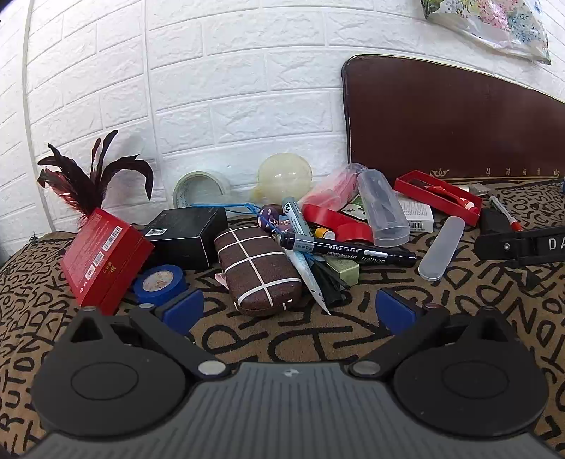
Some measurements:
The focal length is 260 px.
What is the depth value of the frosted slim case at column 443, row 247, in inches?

10.0

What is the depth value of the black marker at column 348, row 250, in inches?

9.1

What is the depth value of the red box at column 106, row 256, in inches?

8.0

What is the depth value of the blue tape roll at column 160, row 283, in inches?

9.0

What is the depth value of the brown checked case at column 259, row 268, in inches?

8.4

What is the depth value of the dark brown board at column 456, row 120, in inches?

15.1

